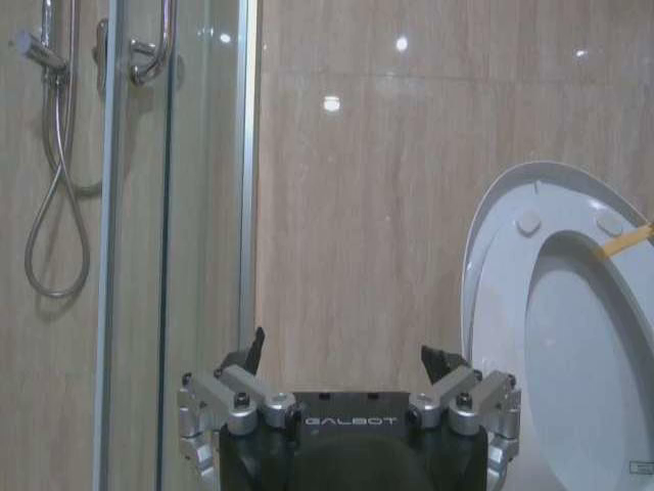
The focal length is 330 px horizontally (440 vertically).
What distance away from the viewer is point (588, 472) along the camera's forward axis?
1.692 ft

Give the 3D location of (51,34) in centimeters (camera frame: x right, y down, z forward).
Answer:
(-67.4, -39.2, 80.6)

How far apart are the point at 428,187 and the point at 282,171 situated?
1.212ft

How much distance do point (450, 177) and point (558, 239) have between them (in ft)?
1.02

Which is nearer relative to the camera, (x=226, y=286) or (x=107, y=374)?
(x=107, y=374)

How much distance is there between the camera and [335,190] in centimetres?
83.3

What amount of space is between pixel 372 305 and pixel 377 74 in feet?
1.46

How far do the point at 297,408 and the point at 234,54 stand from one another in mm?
810

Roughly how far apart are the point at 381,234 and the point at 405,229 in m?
0.06

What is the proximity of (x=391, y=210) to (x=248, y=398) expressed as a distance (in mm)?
737

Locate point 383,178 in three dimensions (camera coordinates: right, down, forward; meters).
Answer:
(0.137, -0.134, 0.837)

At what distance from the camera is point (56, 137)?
816 mm

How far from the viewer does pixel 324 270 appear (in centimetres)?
81.4

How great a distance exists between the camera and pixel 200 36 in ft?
1.99

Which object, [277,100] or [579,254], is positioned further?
[277,100]

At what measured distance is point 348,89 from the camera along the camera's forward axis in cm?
85.6

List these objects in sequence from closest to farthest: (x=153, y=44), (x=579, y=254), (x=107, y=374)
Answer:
(x=107, y=374)
(x=153, y=44)
(x=579, y=254)

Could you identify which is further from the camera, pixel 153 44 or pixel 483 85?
pixel 483 85

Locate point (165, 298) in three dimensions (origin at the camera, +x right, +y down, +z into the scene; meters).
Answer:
(-0.205, 0.045, 0.413)

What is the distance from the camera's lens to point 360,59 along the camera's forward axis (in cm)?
86.1

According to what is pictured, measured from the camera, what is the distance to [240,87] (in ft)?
2.66

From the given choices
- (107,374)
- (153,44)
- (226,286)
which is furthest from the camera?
(226,286)

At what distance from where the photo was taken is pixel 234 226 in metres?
0.77
